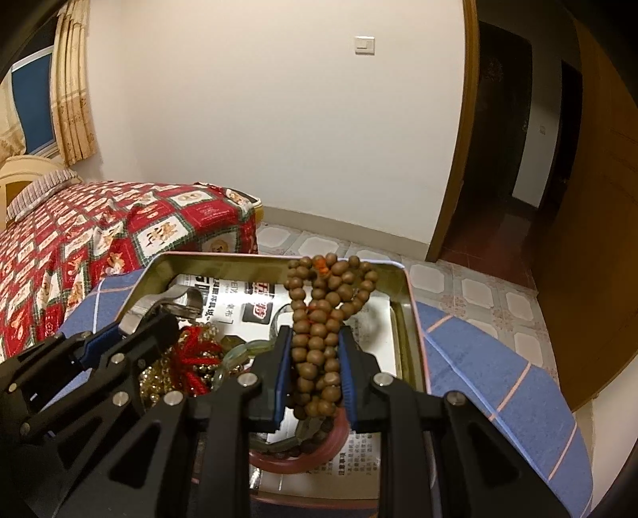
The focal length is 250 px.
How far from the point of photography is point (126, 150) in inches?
58.50

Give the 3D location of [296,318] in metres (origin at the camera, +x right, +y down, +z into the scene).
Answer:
(-0.007, 0.022, 0.114)

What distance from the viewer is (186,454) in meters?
0.050

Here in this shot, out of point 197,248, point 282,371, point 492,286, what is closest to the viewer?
point 282,371

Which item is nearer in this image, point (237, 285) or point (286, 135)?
point (237, 285)

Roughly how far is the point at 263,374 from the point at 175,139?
186.4 cm

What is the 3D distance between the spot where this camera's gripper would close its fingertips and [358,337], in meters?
0.054

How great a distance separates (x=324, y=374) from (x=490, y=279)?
143.5 cm

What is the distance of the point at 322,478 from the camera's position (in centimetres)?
10.2

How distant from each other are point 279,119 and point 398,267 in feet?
3.966

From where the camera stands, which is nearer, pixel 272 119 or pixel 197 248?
pixel 197 248

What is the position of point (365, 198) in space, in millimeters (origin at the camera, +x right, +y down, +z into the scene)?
(271, -374, 1179)

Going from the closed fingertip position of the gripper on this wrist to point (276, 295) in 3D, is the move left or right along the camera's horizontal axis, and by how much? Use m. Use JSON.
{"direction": "left", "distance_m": 0.029}

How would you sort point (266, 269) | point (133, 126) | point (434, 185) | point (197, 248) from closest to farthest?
point (266, 269) → point (197, 248) → point (434, 185) → point (133, 126)

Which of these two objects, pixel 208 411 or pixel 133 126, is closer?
pixel 208 411

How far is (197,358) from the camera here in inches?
4.83

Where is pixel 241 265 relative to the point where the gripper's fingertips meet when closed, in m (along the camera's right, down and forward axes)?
(-0.054, -0.041, 0.051)

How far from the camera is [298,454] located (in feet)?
0.354

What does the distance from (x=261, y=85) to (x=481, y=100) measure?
2158mm

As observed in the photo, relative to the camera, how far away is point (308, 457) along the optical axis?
107 millimetres

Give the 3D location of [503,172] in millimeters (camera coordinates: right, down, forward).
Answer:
(2061, -1065, 1849)

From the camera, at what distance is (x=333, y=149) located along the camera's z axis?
1076mm

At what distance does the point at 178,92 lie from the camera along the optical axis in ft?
3.614

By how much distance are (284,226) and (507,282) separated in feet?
4.661

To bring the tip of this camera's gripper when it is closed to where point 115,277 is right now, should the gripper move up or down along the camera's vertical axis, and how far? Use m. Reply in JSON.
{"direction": "up", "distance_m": 0.031}

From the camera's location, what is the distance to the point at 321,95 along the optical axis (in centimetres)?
91.5

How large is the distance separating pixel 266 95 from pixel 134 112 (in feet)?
4.400
